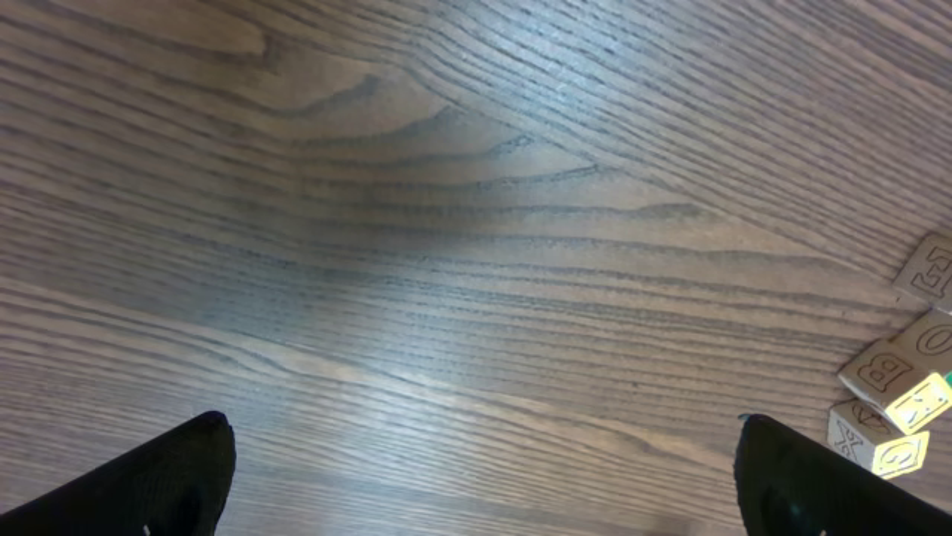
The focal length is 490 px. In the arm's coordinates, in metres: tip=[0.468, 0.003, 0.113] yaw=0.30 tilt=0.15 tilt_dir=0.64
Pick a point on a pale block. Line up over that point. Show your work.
Pale block: pixel (924, 277)
Going straight down, the gripper lands at: (435, 238)
Offset right in the picture ≈ 0.232 m
Offset up in the picture ≈ -0.022 m
Picture right, in the arm's axes = (cos(yaw), sin(yaw)) = (cos(0.30), sin(0.30)) = (0.955, 0.296)
Picture up, in the arm's axes = (-sin(yaw), cos(yaw)) = (-0.296, 0.955)
Move = offset right × picture right + offset up × picture up = 0.232 × (0.955, 0.296) + (-0.022) × (-0.296, 0.955) = (0.228, 0.048) m
Goal = tip + move = (0.468, 0.003) + (0.228, 0.048) = (0.696, 0.051) m
Length of the move = √(0.228² + 0.048²) = 0.233 m
Lined up to begin with (within 0.02 m)? 0.233 ≥ 0.02, so no
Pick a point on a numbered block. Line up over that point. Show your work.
Numbered block: pixel (864, 438)
Going straight down, the gripper lands at: (435, 238)
Offset right in the picture ≈ 0.224 m
Offset up in the picture ≈ -0.112 m
Picture right, in the arm's axes = (cos(yaw), sin(yaw)) = (cos(0.30), sin(0.30)) = (0.955, 0.296)
Picture up, in the arm's axes = (-sin(yaw), cos(yaw)) = (-0.296, 0.955)
Move = offset right × picture right + offset up × picture up = 0.224 × (0.955, 0.296) + (-0.112) × (-0.296, 0.955) = (0.247, -0.041) m
Goal = tip + move = (0.468, 0.003) + (0.247, -0.041) = (0.715, -0.038) m
Length of the move = √(0.247² + (-0.041)²) = 0.250 m
Lined up to begin with (within 0.02 m)? 0.250 ≥ 0.02, so no
